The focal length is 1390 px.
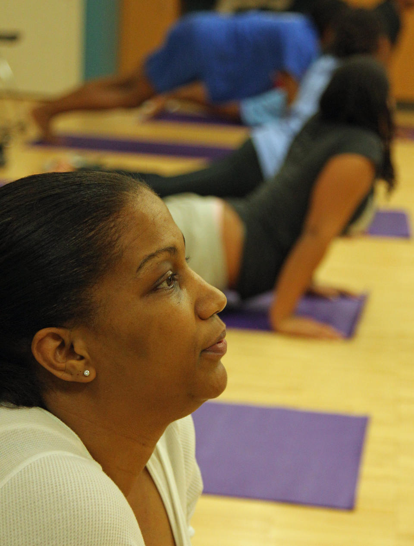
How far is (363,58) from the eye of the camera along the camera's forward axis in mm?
4584

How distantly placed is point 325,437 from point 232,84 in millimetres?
7012

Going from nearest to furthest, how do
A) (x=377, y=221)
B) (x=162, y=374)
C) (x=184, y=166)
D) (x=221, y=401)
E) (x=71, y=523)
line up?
(x=71, y=523) < (x=162, y=374) < (x=221, y=401) < (x=377, y=221) < (x=184, y=166)

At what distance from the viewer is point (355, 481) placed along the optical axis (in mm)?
3059

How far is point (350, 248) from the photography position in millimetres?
6435

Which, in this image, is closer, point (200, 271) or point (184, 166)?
point (200, 271)

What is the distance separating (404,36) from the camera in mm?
14212

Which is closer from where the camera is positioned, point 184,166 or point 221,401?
point 221,401

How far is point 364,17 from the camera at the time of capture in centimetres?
628

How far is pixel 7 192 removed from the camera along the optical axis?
1.27 meters

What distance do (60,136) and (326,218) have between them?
607cm

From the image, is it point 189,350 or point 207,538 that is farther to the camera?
point 207,538

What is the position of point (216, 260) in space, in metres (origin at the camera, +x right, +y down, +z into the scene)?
(0.03, -0.04, 4.48)

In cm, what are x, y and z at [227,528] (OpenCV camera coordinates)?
(4, 51, 276)

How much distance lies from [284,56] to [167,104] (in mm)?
3852

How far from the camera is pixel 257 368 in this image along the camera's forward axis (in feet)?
13.5

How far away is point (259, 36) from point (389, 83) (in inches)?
205

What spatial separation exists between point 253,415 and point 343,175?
3.49 feet

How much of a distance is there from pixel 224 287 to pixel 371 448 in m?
1.43

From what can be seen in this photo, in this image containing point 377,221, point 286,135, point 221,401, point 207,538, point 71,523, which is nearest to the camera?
point 71,523

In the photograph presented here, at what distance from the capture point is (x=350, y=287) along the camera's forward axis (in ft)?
18.0

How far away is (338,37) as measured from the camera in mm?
6336

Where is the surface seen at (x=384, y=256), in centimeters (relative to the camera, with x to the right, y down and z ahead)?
(79, -7, 623)
